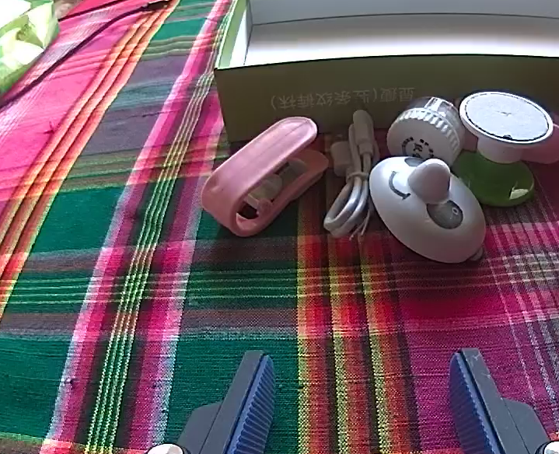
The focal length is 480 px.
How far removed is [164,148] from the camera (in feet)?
0.711

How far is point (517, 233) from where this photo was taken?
15.2 cm

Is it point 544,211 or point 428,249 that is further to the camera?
point 544,211

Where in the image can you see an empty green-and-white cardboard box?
(438, 92)

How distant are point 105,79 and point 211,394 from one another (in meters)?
0.232

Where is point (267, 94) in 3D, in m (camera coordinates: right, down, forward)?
(-0.006, -0.054, 0.190)

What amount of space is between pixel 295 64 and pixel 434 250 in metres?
0.093

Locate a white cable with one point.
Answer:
(354,180)

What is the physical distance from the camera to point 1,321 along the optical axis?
0.156 m

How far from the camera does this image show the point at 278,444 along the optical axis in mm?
114

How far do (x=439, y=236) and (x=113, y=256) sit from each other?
0.115 meters

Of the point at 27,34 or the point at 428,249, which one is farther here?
the point at 27,34

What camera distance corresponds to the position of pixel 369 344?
131 mm

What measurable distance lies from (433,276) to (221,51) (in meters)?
0.130

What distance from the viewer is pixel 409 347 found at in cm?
12.8

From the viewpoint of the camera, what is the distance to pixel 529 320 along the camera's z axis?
127 mm

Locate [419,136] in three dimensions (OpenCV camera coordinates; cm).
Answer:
(5.0, -3.3, 16.5)

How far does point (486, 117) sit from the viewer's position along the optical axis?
15.0cm

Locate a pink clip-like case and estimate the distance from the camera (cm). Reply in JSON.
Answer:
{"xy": [262, 176], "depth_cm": 15.7}

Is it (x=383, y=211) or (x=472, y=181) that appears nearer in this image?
(x=383, y=211)

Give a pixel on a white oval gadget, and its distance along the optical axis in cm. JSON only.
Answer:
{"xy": [427, 211], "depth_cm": 13.7}
